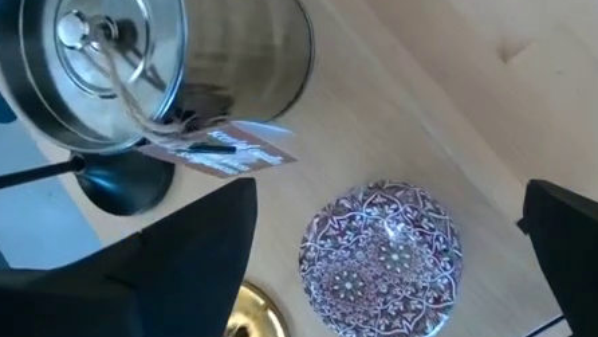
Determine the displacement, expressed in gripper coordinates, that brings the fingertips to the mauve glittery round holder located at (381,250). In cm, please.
0.1 centimeters to the left, 4.6 centimeters down and 4.0 centimeters forward

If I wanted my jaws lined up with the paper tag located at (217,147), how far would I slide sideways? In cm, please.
5.7 centimeters to the left

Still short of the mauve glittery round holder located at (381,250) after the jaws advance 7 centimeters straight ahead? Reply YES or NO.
NO

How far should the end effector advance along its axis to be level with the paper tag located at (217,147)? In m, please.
0.039 meters

